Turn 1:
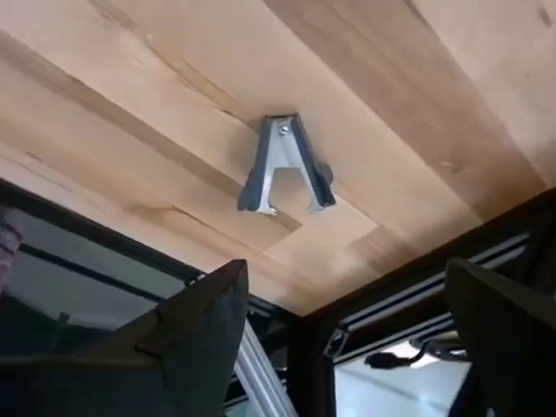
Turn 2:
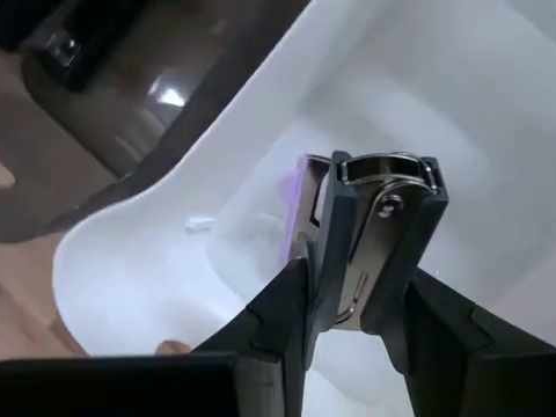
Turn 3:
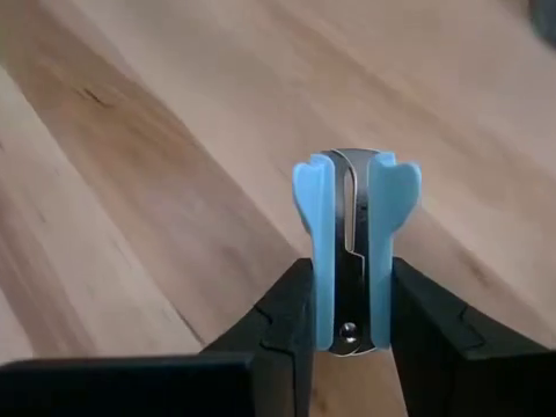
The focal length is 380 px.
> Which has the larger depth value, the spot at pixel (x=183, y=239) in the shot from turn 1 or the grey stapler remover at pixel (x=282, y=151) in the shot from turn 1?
The spot at pixel (x=183, y=239) in the shot from turn 1
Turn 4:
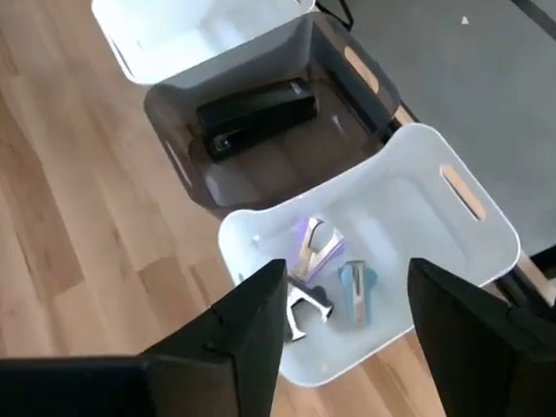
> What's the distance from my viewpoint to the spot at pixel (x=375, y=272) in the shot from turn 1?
Roughly 29.8 centimetres
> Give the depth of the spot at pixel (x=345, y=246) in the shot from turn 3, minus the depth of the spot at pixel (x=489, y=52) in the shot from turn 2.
-5.3 centimetres
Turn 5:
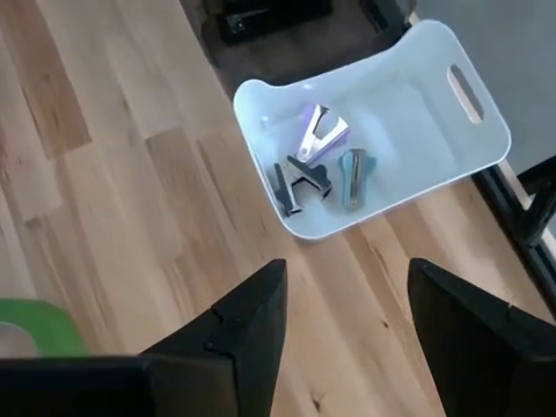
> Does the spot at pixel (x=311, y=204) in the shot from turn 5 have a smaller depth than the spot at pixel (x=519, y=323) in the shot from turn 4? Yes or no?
No
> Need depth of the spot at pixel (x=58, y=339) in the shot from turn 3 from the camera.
Roughly 14.1 centimetres
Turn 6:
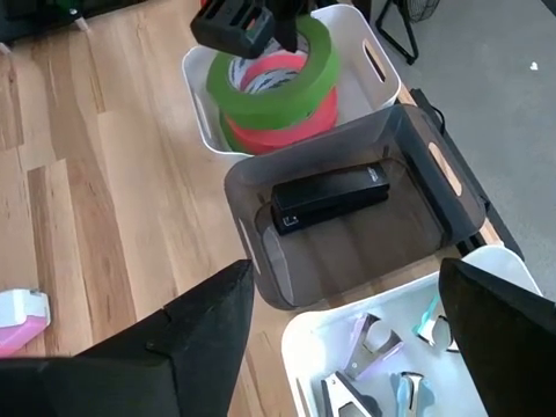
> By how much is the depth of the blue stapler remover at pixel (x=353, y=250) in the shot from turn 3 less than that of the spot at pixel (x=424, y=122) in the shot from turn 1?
9.9 centimetres
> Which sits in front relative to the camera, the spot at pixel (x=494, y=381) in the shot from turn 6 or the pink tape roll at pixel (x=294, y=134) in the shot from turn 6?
The spot at pixel (x=494, y=381) in the shot from turn 6
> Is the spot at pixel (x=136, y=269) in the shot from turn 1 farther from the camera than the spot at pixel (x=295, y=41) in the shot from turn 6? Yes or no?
No
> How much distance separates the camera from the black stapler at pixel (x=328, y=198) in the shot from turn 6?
Roughly 35.3 centimetres
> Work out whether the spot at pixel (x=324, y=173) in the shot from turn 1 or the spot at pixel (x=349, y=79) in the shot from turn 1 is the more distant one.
The spot at pixel (x=324, y=173) in the shot from turn 1
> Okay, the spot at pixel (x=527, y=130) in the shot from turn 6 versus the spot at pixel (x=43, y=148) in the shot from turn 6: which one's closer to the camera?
The spot at pixel (x=43, y=148) in the shot from turn 6
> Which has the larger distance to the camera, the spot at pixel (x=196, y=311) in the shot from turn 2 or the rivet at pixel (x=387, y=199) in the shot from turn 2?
The spot at pixel (x=196, y=311) in the shot from turn 2
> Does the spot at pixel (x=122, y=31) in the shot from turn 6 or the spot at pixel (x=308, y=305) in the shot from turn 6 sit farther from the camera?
The spot at pixel (x=122, y=31) in the shot from turn 6
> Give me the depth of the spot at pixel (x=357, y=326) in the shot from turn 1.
Roughly 32.4 centimetres
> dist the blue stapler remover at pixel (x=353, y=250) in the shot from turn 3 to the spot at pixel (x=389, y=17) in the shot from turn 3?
Roughly 13.0 centimetres
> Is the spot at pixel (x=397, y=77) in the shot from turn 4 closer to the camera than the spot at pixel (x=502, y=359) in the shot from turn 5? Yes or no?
No
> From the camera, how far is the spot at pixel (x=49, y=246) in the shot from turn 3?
Roughly 15.6 centimetres
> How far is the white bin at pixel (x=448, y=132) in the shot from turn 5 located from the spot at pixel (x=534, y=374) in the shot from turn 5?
Roughly 34.0 centimetres
